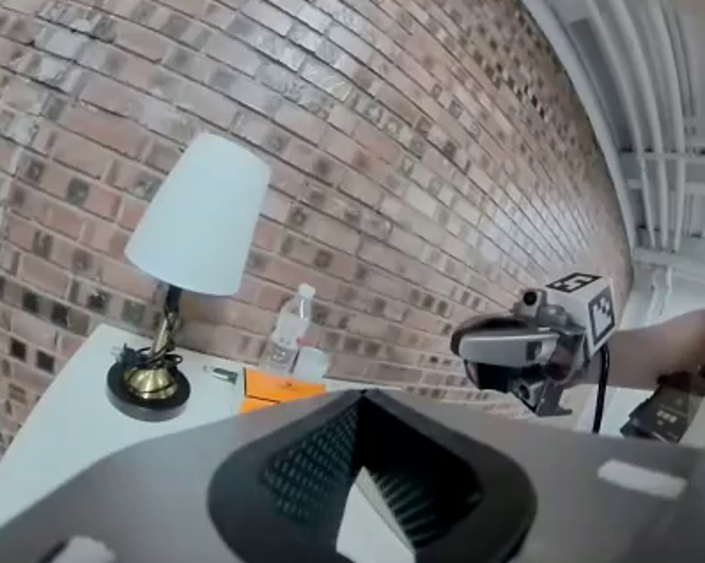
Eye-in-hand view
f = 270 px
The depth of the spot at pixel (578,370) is 225 mm.
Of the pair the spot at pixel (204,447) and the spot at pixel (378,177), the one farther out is the spot at pixel (378,177).
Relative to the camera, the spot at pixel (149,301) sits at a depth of 456 mm.
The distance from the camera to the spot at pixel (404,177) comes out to 645 mm.
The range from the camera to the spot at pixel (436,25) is 564 mm.
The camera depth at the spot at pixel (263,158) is 487 mm.
